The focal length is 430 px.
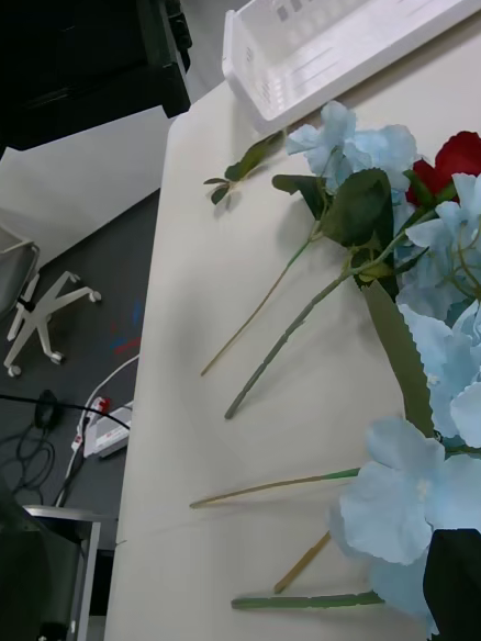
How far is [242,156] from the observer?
679 mm

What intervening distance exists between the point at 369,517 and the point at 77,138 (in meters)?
2.657

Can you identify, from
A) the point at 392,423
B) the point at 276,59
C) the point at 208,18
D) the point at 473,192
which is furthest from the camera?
the point at 208,18

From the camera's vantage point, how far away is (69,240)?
2926mm

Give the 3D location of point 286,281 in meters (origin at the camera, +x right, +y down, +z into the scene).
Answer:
(0.047, -0.041, 0.456)

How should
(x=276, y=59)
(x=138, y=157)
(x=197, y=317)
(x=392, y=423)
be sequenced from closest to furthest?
(x=392, y=423) < (x=197, y=317) < (x=276, y=59) < (x=138, y=157)

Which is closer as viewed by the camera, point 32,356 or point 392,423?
point 392,423

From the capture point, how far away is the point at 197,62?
2087 mm

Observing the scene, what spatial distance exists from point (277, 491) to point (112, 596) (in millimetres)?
173

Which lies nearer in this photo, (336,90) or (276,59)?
(336,90)

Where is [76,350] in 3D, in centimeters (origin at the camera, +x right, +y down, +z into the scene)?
(-83.6, 15.4, 216.7)

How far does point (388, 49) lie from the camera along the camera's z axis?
21.08 inches

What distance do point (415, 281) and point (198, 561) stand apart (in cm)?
27.2

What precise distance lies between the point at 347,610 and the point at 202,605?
0.362ft

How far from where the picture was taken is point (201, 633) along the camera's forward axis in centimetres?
29.7

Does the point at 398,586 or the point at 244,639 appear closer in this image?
the point at 398,586

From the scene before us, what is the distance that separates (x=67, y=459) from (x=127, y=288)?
903 mm

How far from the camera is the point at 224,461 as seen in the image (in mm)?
370

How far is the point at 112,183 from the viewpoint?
2631mm

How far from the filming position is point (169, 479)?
0.393 metres

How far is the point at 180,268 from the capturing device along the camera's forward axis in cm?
59.4

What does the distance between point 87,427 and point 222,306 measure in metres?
1.409

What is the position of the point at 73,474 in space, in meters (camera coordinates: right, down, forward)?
(-0.655, 0.605, 1.650)
